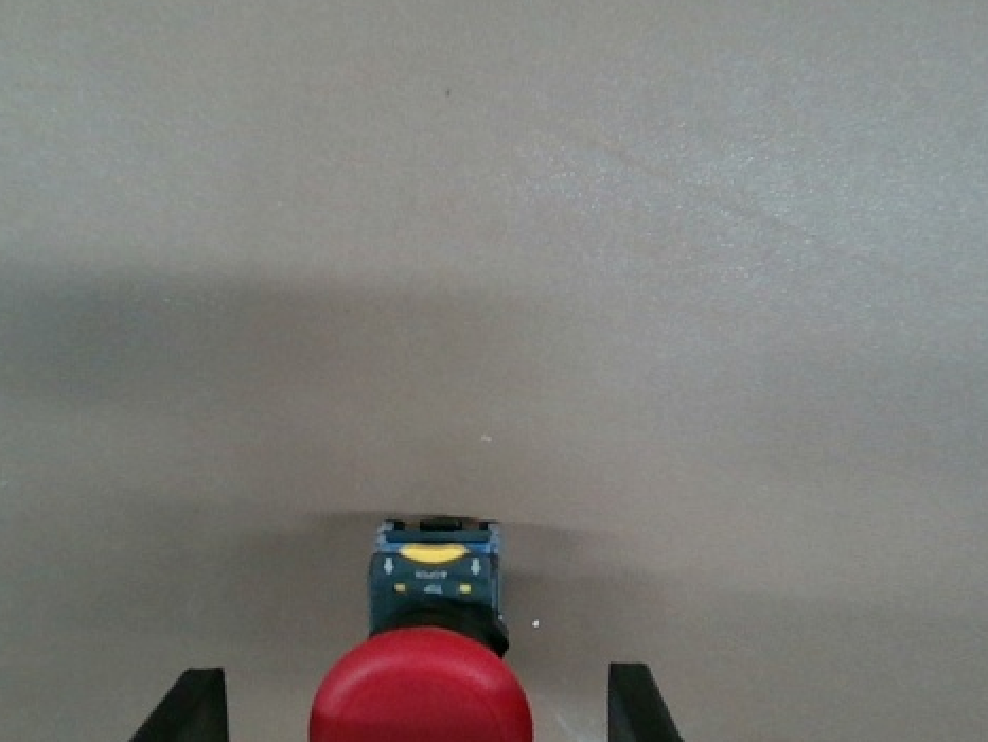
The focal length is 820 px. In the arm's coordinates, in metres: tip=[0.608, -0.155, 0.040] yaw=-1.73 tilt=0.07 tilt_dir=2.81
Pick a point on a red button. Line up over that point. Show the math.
Red button: at (420, 736)
Spot straight below the gripper: (419, 699)
Offset right in the image ≈ 0.002 m
Offset up in the image ≈ 0.006 m, ignoring height (the point only appears below the landing spot because of the viewpoint)
Image right, in the arm's axes = (cos(yaw), sin(yaw)) = (cos(-1.73), sin(-1.73)) = (-0.159, -0.987)
Image up, in the arm's axes = (-sin(yaw), cos(yaw)) = (0.987, -0.159)
Move = offset right · image right + offset up · image up = 0.002 · (-0.159, -0.987) + 0.006 · (0.987, -0.159) = (0.006, -0.003) m
Goal = tip + move = (0.608, -0.155) + (0.006, -0.003) = (0.614, -0.158) m
Distance to move = √(0.006² + (-0.003)²) = 0.007 m
Lined up before the move (within 0.02 m)? 0.007 < 0.02, so yes
